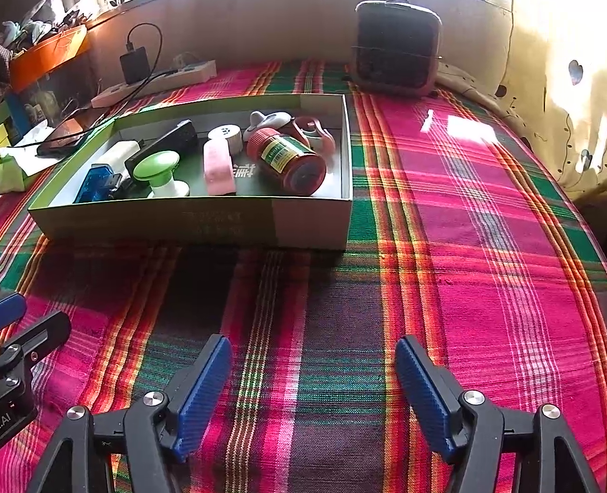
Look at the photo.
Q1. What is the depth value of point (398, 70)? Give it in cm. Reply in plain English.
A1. The camera is separated from point (398, 70) by 31 cm.

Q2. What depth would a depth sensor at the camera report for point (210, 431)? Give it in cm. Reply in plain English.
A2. The camera depth at point (210, 431) is 10 cm.

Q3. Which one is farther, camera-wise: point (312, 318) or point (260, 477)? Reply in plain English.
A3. From the camera's viewpoint, the farther of point (312, 318) and point (260, 477) is point (312, 318).

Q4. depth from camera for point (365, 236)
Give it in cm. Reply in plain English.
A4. Seen from the camera, point (365, 236) lies at a depth of 16 cm.

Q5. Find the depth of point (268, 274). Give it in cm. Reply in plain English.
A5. The camera is separated from point (268, 274) by 15 cm.

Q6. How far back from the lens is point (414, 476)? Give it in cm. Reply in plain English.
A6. In this image, the depth of point (414, 476) is roughly 8 cm.

